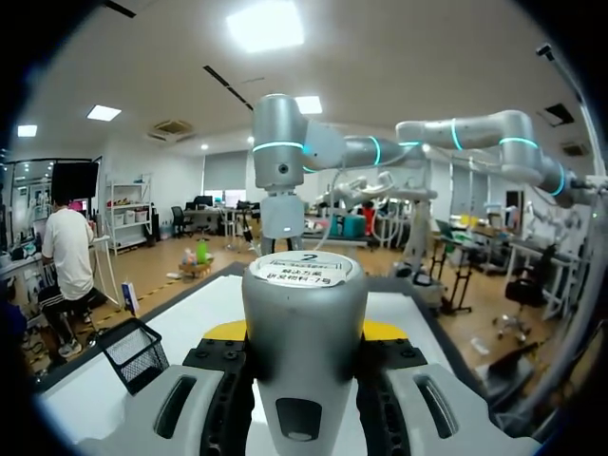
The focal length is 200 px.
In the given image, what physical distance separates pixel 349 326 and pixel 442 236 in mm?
2490

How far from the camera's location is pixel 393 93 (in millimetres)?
2113

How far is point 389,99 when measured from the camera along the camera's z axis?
2313 mm

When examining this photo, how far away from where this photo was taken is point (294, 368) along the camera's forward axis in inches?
2.58

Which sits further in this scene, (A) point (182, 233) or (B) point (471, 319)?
(A) point (182, 233)

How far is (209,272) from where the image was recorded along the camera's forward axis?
2.60 metres

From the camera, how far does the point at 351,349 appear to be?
0.07 m

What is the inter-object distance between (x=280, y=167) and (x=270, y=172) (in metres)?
0.02

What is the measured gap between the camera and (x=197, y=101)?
2277 millimetres

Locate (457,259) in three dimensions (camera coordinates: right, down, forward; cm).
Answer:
(278.0, 46.2, 300.9)

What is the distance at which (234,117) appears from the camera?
123.34 inches

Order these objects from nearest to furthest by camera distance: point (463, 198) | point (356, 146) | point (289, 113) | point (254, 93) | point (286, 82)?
point (289, 113) → point (356, 146) → point (286, 82) → point (254, 93) → point (463, 198)

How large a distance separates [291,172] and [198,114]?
3.73 metres

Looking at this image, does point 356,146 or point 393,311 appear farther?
point 356,146

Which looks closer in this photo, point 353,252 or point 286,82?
point 353,252

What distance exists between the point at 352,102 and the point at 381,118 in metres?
0.76

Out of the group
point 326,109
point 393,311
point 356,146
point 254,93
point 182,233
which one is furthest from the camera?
point 182,233

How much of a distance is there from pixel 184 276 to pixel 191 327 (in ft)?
8.20

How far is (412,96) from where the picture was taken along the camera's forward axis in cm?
206.4

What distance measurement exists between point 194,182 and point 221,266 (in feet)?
12.01

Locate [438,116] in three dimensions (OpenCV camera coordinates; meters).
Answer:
(2.162, -1.988, 2.408)

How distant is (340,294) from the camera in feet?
0.22

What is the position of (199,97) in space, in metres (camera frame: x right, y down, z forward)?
(-1.668, -2.093, 2.178)
